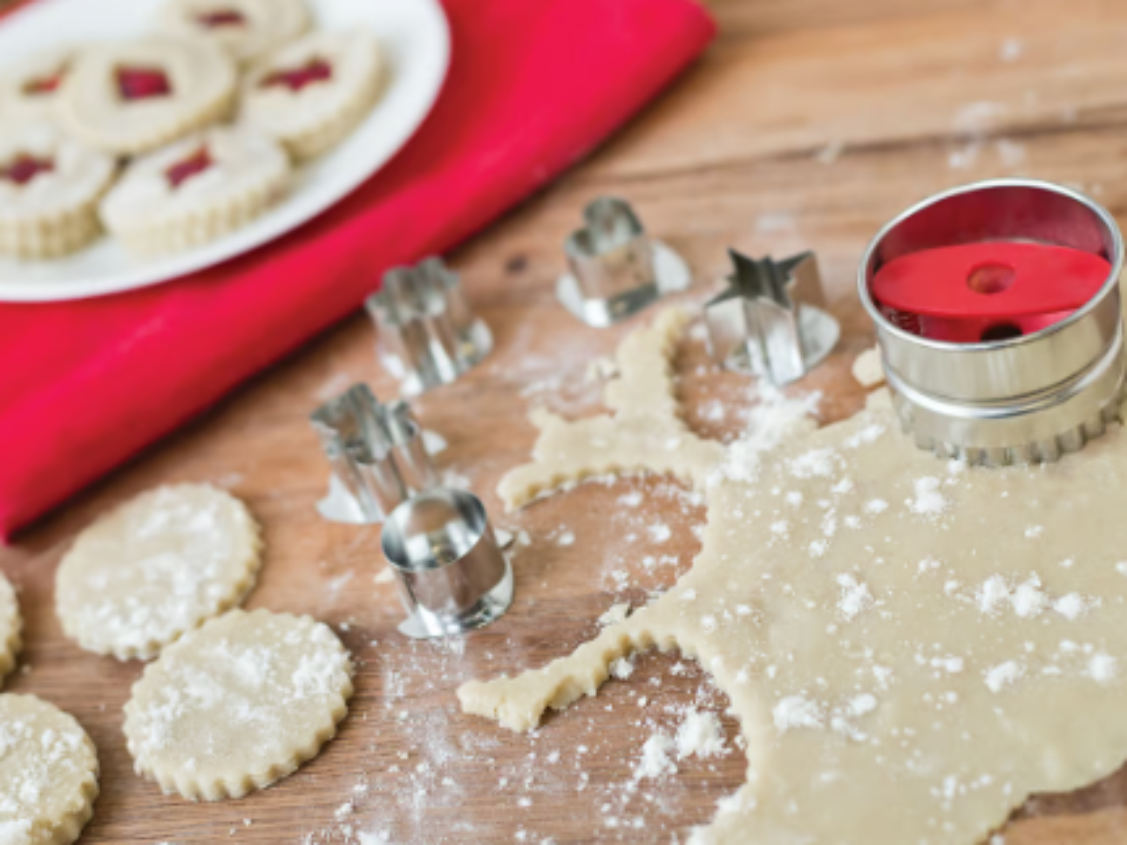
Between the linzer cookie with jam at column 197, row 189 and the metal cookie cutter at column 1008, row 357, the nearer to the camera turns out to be the metal cookie cutter.
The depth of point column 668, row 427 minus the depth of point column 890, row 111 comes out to -6.9 cm.
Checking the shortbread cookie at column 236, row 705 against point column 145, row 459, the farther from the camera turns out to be point column 145, row 459.
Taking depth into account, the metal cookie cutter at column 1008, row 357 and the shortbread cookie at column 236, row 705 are 16.6 cm apart.
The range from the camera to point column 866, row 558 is 40.4 cm.
